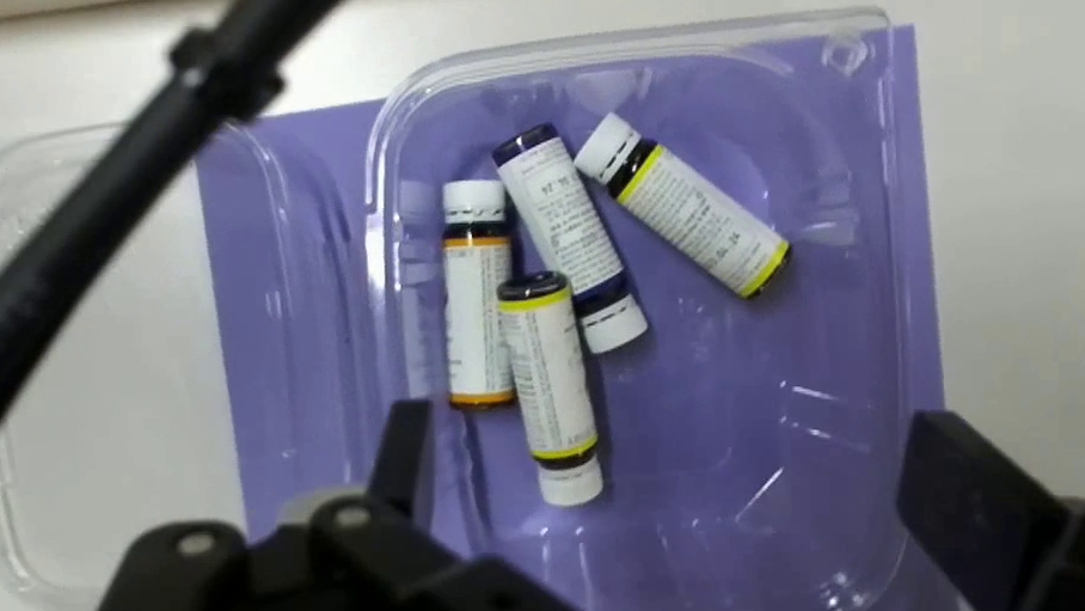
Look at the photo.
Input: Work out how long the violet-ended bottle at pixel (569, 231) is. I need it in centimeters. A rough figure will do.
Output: 8 cm
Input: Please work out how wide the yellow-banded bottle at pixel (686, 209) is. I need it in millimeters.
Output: 24 mm
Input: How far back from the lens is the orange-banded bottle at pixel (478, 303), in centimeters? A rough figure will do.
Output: 29 cm
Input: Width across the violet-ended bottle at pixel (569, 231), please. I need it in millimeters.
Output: 24 mm
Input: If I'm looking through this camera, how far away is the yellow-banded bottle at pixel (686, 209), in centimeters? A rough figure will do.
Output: 29 cm
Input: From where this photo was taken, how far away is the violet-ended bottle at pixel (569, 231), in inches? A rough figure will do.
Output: 11 in
